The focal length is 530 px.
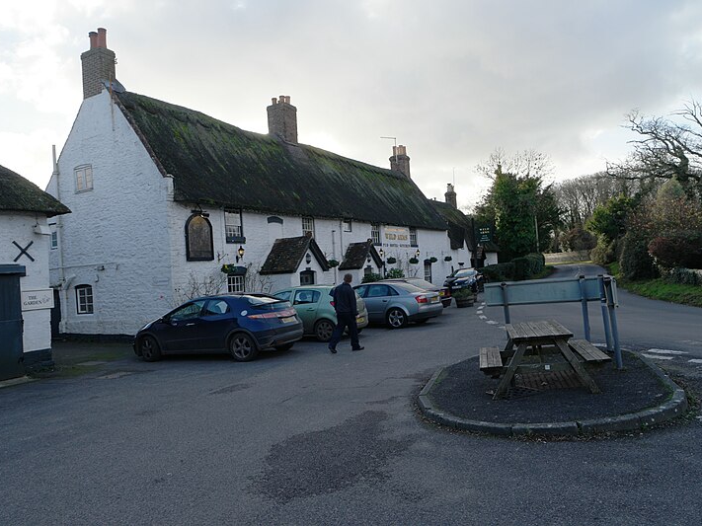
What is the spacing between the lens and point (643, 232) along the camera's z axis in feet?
105

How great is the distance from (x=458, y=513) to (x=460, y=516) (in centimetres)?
5

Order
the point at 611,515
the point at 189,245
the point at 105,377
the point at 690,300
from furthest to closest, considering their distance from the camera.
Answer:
the point at 690,300
the point at 189,245
the point at 105,377
the point at 611,515

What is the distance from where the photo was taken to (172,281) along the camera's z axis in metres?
17.0

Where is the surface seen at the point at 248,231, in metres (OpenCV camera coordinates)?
(-3.85, -1.18, 20.04)

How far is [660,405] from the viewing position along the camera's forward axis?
18.2ft

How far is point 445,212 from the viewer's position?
45.2 m

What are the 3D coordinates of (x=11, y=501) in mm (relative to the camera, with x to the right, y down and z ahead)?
(-2967, 2088, 4695)

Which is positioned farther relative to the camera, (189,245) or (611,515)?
(189,245)

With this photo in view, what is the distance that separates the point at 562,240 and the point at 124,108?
67.4 meters

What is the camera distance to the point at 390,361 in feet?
34.4

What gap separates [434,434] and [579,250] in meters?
70.3

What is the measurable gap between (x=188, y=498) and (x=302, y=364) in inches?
267

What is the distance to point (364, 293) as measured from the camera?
17590 millimetres

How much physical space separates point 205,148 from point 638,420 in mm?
19093

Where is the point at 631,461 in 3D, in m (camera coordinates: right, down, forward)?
(2.37, 1.67, 4.48)

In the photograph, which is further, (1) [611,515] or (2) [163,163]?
(2) [163,163]

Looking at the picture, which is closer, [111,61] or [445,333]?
[445,333]

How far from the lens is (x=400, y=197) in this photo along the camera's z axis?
35062 mm

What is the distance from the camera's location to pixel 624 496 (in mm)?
3849

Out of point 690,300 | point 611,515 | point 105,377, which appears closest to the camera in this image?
point 611,515

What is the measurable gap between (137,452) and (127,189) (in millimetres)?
14203

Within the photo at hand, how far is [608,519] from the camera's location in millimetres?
3534
